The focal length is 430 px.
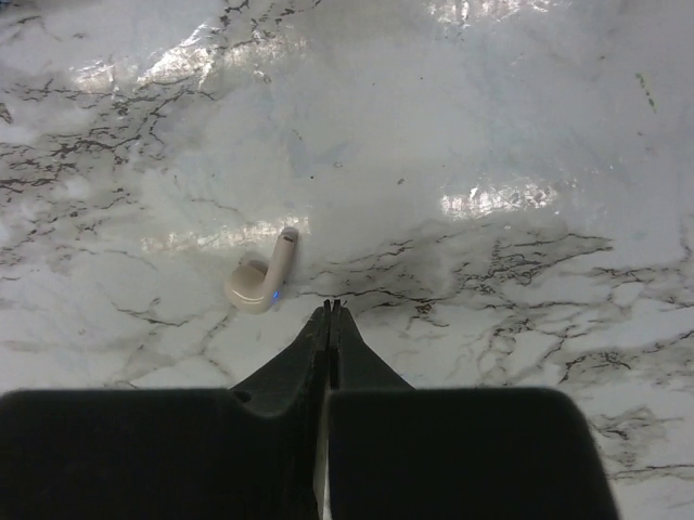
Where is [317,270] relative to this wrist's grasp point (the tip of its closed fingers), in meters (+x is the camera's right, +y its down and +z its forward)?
(-0.006, -0.017, 0.007)

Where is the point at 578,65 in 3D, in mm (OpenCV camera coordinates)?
(66, -57, 121)

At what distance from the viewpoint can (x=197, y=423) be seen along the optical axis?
0.110 feet

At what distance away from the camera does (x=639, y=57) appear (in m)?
0.119

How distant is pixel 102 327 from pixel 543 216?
17.5cm

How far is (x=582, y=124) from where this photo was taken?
0.128 meters

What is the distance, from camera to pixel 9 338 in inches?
7.13

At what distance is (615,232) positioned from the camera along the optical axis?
0.141 m

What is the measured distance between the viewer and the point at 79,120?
0.456 feet

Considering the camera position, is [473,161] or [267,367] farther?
[473,161]

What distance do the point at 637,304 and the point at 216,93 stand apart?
0.162 m

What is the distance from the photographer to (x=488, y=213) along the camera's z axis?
14.2 cm

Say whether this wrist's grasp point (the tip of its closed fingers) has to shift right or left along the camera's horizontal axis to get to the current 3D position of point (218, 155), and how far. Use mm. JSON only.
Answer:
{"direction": "left", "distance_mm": 37}

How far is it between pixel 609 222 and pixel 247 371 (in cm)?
14.7

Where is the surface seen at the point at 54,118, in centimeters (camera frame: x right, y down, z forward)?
(-9.8, -4.8, 13.9)

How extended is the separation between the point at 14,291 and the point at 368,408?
0.635ft

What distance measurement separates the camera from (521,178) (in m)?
0.136

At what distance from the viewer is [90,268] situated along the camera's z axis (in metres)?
0.163

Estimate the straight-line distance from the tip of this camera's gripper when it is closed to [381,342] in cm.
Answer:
2.8

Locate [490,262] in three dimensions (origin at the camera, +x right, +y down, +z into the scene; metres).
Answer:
(0.049, 0.000, 0.149)

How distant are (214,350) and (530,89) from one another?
0.149 meters

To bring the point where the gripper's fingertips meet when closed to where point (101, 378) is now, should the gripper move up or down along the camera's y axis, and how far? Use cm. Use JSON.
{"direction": "down", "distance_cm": 3.2}

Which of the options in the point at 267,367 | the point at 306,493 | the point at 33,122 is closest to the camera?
the point at 306,493

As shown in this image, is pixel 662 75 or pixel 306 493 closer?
pixel 306 493

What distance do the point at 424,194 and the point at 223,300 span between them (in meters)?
0.086

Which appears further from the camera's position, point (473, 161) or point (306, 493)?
point (473, 161)

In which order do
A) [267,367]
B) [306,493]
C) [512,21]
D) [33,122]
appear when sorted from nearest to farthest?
[306,493], [267,367], [512,21], [33,122]
